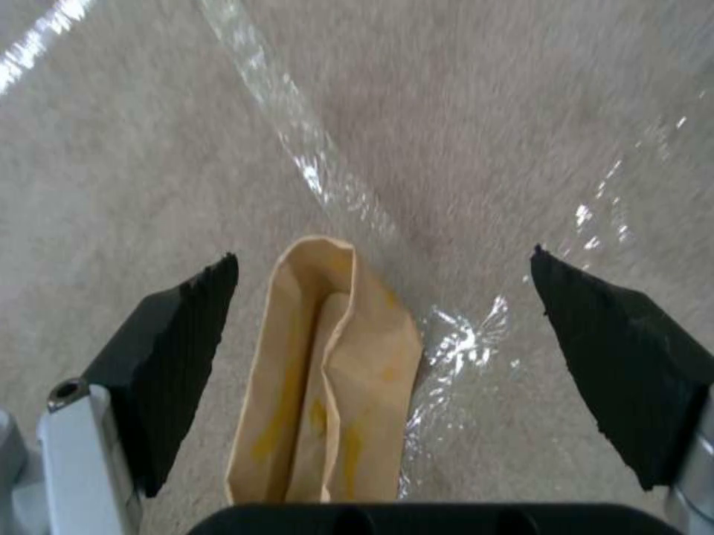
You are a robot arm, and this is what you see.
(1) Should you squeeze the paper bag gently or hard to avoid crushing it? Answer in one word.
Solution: Gently
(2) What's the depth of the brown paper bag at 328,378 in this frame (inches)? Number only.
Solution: 11.2
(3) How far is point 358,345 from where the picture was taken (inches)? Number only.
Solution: 11.4
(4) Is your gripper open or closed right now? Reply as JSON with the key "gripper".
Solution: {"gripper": "open"}
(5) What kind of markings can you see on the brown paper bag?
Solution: Yellow smears or stains
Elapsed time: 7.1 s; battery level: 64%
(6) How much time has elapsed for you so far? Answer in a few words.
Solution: 7.1 s
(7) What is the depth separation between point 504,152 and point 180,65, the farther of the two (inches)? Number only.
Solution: 4.3
